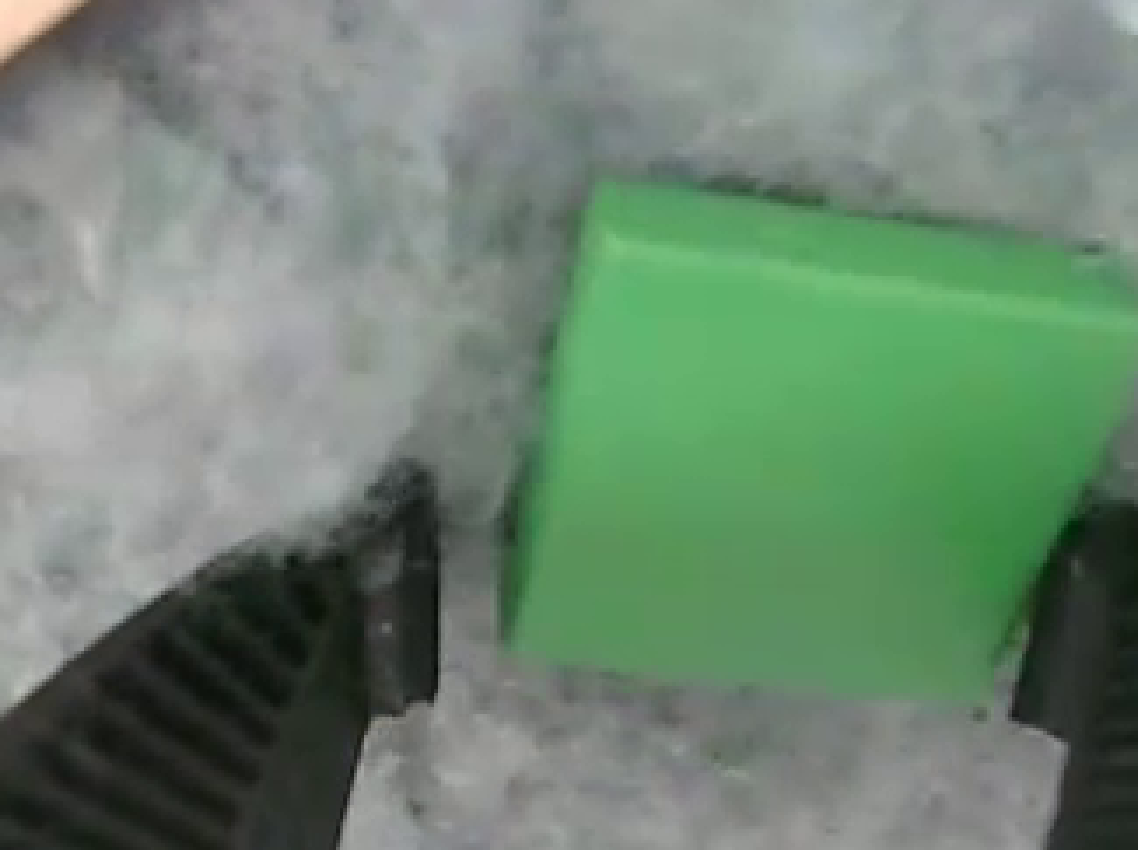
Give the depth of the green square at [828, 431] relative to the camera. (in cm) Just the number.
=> 10.1
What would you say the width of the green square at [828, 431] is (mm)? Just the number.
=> 35
